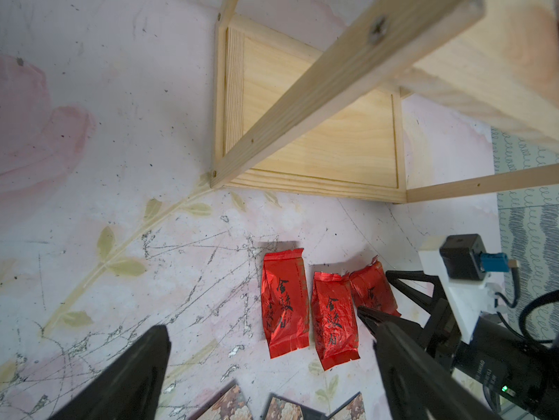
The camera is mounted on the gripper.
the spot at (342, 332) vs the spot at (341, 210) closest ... spot at (342, 332)
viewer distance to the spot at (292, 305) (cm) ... 25.9
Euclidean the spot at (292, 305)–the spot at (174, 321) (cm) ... 11.9
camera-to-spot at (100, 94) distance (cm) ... 20.6
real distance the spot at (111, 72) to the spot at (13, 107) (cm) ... 7.8
